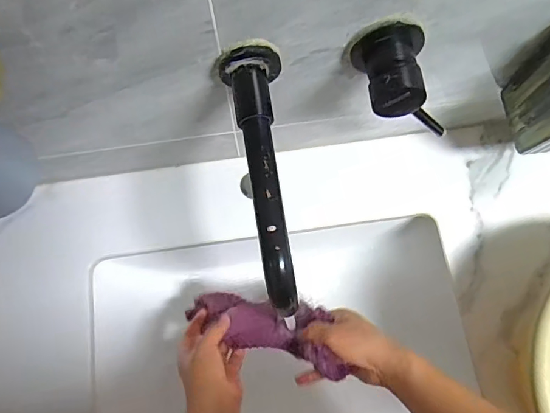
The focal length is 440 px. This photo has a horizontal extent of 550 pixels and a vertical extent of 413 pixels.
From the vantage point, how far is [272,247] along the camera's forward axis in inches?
12.95

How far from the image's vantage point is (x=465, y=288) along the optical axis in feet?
1.684

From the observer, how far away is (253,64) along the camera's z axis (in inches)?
14.39

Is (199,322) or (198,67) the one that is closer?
(198,67)

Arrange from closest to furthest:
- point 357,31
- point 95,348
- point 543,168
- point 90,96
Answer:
point 357,31, point 90,96, point 95,348, point 543,168

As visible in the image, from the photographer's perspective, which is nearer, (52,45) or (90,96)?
(52,45)

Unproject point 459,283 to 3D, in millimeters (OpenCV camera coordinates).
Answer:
(216, 91, 516)

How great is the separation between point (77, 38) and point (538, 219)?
52.7 cm

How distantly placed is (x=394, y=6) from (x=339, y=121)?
0.571 ft

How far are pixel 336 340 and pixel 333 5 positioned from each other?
1.061ft

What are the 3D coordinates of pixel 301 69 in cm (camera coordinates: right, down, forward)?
(2.4, -12.7, 41.0)

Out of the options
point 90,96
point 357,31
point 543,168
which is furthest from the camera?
point 543,168

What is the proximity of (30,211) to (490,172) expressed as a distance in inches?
22.83

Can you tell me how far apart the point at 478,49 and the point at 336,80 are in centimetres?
18.2

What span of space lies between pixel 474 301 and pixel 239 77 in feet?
1.202

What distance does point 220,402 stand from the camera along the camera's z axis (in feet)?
1.370

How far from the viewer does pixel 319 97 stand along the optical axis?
0.460m

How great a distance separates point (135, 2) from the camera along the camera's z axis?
309mm

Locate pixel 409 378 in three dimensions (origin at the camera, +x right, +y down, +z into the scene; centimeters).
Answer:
(12.6, 16.2, 41.4)

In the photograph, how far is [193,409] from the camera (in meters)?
0.407

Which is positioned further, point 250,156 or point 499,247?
point 499,247

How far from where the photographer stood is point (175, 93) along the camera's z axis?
1.363 feet

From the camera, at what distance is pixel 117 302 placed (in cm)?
55.3
